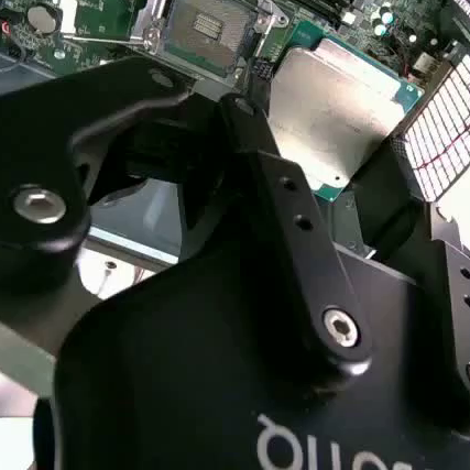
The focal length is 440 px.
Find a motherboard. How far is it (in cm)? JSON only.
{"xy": [206, 7], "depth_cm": 31.0}
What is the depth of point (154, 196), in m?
0.31
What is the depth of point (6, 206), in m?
0.06
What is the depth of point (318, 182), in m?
0.17
